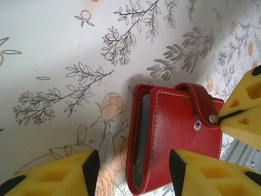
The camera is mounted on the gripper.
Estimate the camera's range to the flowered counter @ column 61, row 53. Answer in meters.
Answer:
0.086 m.
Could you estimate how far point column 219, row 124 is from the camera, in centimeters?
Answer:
11.2 cm.
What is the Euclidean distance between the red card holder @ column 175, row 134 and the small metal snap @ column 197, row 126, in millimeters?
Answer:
27 mm.
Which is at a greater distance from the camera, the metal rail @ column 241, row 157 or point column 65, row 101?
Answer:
The metal rail @ column 241, row 157.
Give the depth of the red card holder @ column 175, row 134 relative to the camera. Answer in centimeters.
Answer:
11.3 cm.
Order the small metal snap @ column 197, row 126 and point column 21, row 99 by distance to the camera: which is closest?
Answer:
Point column 21, row 99.
